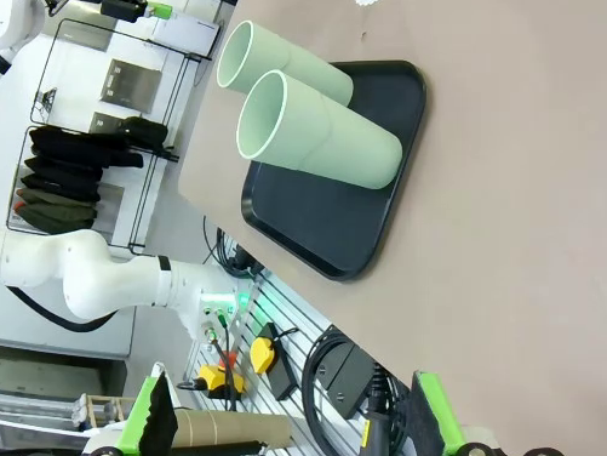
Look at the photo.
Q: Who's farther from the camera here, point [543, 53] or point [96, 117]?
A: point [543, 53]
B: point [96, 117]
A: B
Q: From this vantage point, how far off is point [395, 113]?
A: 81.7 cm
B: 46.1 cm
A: B
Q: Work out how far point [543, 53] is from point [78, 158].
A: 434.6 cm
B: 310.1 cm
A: B
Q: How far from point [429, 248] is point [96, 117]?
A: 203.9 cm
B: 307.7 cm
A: B
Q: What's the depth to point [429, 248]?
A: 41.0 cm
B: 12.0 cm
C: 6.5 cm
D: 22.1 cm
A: A
